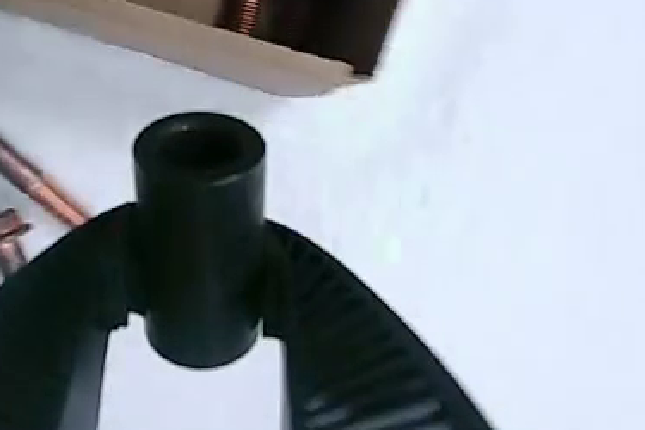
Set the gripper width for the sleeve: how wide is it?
2.3 centimeters
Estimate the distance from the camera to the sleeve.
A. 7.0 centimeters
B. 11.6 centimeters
B. 11.6 centimeters
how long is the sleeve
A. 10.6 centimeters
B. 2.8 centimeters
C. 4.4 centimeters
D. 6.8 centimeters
C. 4.4 centimeters
